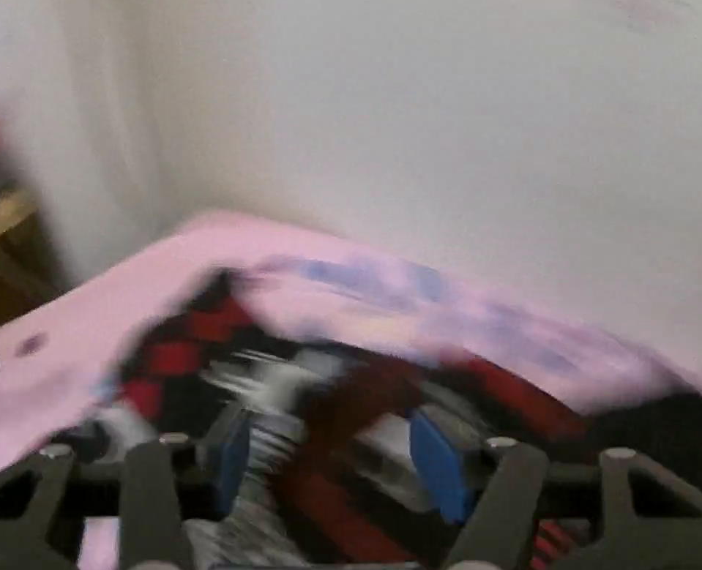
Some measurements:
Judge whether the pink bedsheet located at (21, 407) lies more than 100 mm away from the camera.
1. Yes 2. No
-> 1
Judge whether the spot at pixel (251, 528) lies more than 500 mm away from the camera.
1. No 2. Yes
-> 1
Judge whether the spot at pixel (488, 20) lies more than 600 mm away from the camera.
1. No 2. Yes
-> 1
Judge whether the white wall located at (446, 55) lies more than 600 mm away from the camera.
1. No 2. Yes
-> 1
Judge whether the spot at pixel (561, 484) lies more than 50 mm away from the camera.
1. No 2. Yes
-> 2
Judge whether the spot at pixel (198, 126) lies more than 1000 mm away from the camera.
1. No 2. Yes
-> 1
